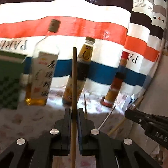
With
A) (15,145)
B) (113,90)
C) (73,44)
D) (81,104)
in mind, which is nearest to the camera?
(15,145)

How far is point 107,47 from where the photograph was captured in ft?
1.058

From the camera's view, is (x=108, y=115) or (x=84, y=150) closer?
(x=84, y=150)

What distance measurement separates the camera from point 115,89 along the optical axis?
17.52 inches

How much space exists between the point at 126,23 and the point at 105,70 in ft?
0.584

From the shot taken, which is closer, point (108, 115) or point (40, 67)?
point (40, 67)

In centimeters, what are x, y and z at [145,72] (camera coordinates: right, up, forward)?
(30.0, 5.3, 46.4)

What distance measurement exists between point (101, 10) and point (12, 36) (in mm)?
310

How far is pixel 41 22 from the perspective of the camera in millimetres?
270

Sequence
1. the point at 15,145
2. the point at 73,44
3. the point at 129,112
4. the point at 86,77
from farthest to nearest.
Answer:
the point at 86,77, the point at 73,44, the point at 129,112, the point at 15,145

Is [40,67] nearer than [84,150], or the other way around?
[84,150]

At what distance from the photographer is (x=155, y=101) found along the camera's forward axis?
16.22 inches

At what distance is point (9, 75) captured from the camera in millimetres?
203

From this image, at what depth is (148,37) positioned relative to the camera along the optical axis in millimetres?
415

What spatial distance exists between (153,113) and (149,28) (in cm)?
38.1

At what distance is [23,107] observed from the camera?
268mm

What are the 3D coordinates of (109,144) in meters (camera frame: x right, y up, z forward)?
(0.019, -0.043, 0.067)

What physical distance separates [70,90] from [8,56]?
237mm

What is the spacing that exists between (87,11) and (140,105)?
47.7cm

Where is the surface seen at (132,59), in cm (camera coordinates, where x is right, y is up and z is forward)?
(21.0, 10.3, 41.9)

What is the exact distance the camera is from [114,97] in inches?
17.92

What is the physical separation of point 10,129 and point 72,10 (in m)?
0.422

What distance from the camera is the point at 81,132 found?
0.266ft
